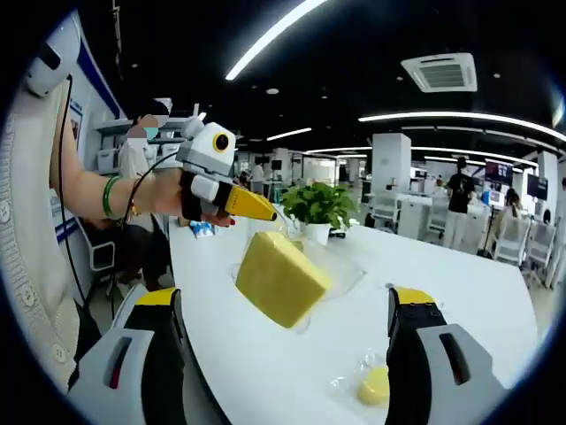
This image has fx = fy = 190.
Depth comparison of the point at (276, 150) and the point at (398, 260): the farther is the point at (276, 150).
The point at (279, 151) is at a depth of 6.5 m.
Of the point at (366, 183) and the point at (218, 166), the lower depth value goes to the point at (218, 166).
